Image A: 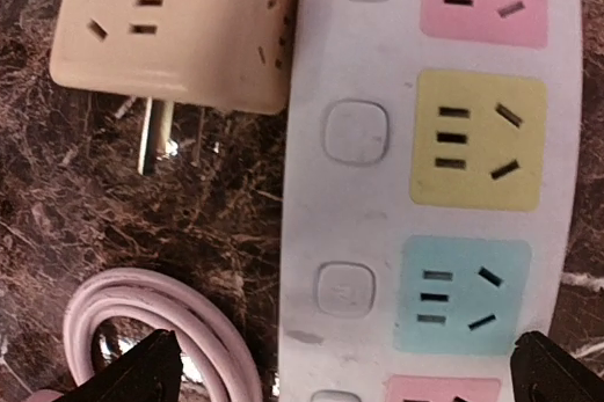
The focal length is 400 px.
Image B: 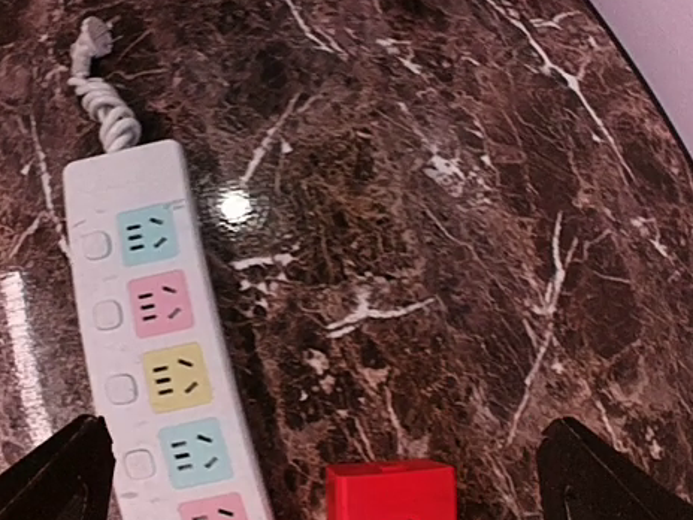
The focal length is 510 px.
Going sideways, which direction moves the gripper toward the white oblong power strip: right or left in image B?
left
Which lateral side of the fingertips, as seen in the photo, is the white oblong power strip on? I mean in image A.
right
